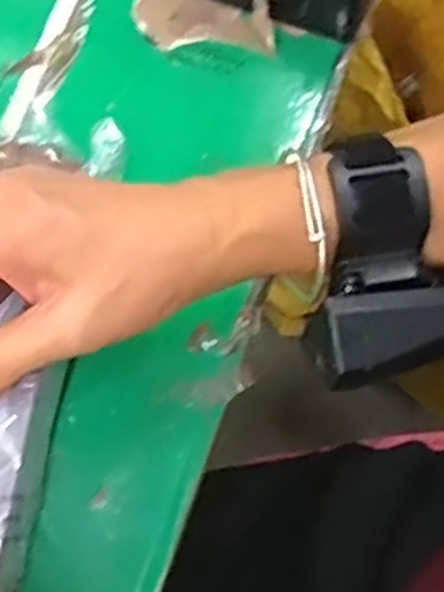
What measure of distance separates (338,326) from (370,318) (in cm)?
1.4

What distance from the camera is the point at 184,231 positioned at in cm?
32.3

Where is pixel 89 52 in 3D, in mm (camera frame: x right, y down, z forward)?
(-72, -131, 467)

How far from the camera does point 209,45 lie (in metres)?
0.474

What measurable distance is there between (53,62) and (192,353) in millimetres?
176

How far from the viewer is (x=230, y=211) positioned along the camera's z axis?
0.329 meters

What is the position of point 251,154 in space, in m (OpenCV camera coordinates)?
(0.015, -0.075, 0.461)

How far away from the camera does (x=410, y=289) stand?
1.119 ft

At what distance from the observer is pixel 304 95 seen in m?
0.466

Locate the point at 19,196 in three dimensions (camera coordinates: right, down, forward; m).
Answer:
(-0.074, -0.036, 0.314)

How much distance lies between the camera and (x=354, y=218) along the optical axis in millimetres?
329

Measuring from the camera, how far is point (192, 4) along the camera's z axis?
0.479m

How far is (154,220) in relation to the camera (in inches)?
12.73

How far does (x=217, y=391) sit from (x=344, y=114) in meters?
0.384

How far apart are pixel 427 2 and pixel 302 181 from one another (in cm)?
45.1

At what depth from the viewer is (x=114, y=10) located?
1.556 feet
